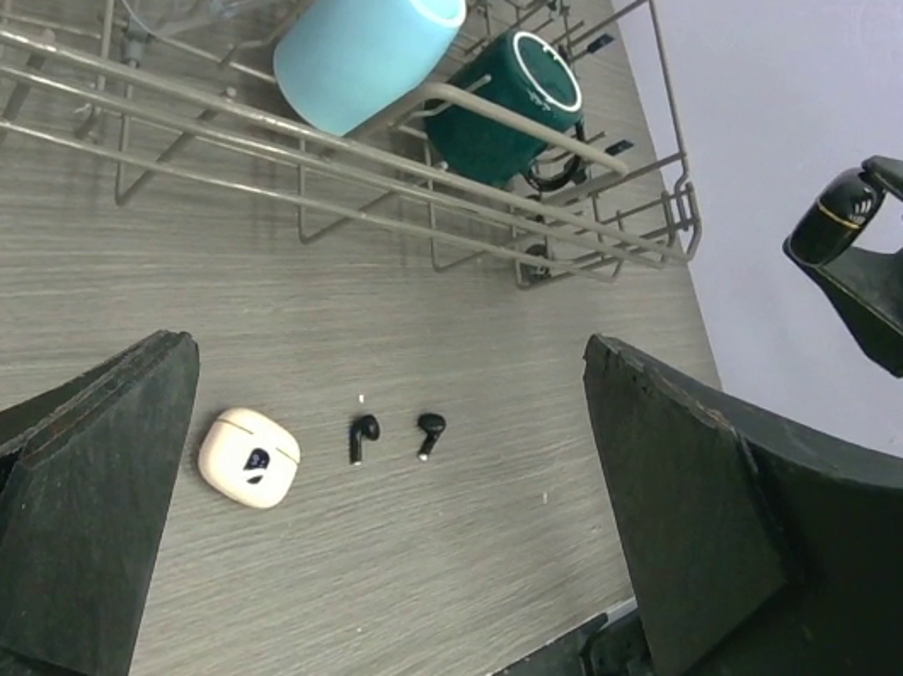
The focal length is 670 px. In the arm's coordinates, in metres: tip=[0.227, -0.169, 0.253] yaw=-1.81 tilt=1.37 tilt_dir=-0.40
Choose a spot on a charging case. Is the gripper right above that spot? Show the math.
Charging case: pixel (251, 455)
Going straight down, the gripper lands at: (77, 473)
Error right in the picture ≈ 0.077 m
Error up in the picture ≈ 0.014 m
Picture right, in the arm's axes = (cos(yaw), sin(yaw)) = (cos(-1.81), sin(-1.81)) = (-0.237, -0.972)
Picture up, in the arm's axes = (-sin(yaw), cos(yaw)) = (0.972, -0.237)
Move = error right × picture right + error up × picture up = 0.077 × (-0.237, -0.972) + 0.014 × (0.972, -0.237) = (-0.005, -0.078) m
Target = tip + move = (0.227, -0.169) + (-0.005, -0.078) = (0.222, -0.247) m
Distance to move = √((-0.005)² + (-0.078)²) = 0.078 m
Lined up (within 0.02 m)? 0.078 ≥ 0.02, so no
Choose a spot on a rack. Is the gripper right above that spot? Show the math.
Rack: pixel (38, 53)
Going straight down, the gripper lands at: (77, 473)
Error right in the picture ≈ -0.075 m
Error up in the picture ≈ 0.101 m
Picture right, in the arm's axes = (cos(yaw), sin(yaw)) = (cos(-1.81), sin(-1.81)) = (-0.237, -0.972)
Picture up, in the arm's axes = (-sin(yaw), cos(yaw)) = (0.972, -0.237)
Move = error right × picture right + error up × picture up = -0.075 × (-0.237, -0.972) + 0.101 × (0.972, -0.237) = (0.116, 0.049) m
Target = tip + move = (0.227, -0.169) + (0.116, 0.049) = (0.343, -0.120) m
Distance to move = √(0.116² + 0.049²) = 0.126 m
Lined up (within 0.02 m)? 0.126 ≥ 0.02, so no
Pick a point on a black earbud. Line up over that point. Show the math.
Black earbud: pixel (363, 428)
Going straight down, the gripper lands at: (77, 473)
Error right in the picture ≈ 0.160 m
Error up in the picture ≈ 0.042 m
Picture right, in the arm's axes = (cos(yaw), sin(yaw)) = (cos(-1.81), sin(-1.81)) = (-0.237, -0.972)
Picture up, in the arm's axes = (-sin(yaw), cos(yaw)) = (0.972, -0.237)
Move = error right × picture right + error up × picture up = 0.160 × (-0.237, -0.972) + 0.042 × (0.972, -0.237) = (0.003, -0.165) m
Target = tip + move = (0.227, -0.169) + (0.003, -0.165) = (0.230, -0.334) m
Distance to move = √(0.003² + (-0.165)²) = 0.165 m
Already lined up (within 0.02 m)? 0.165 ≥ 0.02, so no
